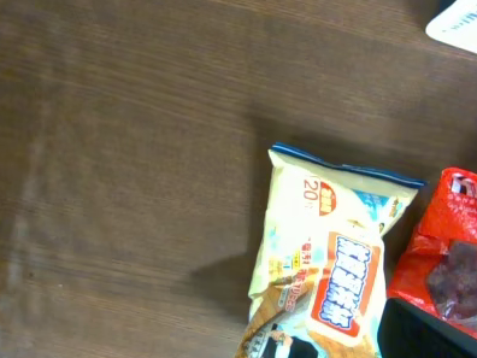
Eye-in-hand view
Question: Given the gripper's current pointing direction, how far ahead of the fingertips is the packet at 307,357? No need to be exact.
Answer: Approx. 6 inches

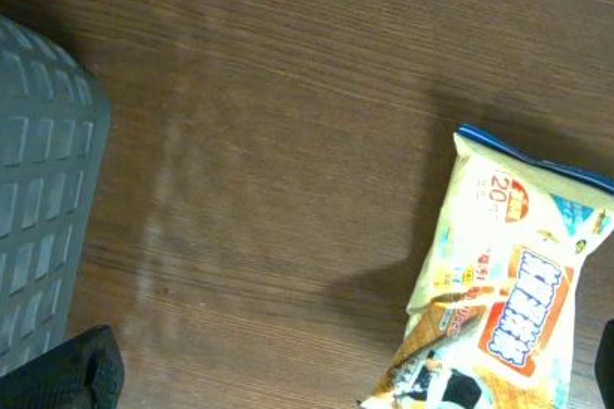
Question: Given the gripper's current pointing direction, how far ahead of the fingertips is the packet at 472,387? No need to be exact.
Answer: Approx. 6 inches

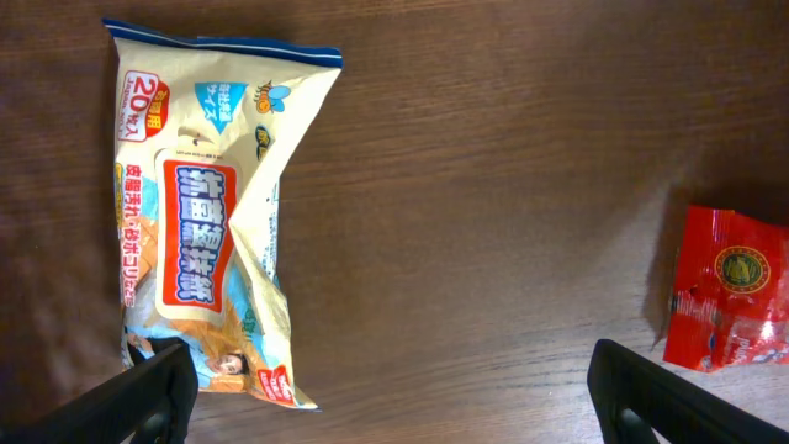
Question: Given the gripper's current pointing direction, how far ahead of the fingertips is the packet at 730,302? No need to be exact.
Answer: Approx. 6 inches

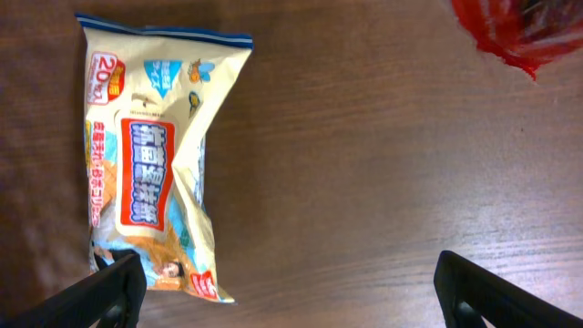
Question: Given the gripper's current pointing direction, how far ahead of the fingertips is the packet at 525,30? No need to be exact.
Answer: Approx. 8 inches

